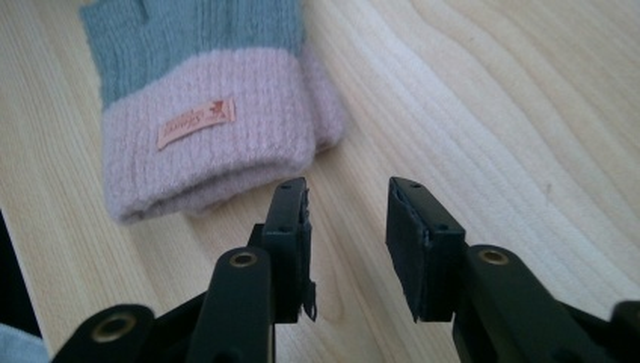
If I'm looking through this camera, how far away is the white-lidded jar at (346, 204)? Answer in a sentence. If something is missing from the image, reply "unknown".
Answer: unknown
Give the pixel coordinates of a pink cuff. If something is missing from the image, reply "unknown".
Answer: (219, 144)
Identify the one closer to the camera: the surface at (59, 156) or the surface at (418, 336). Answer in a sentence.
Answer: That would be the surface at (418, 336).
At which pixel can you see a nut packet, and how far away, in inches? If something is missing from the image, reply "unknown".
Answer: unknown
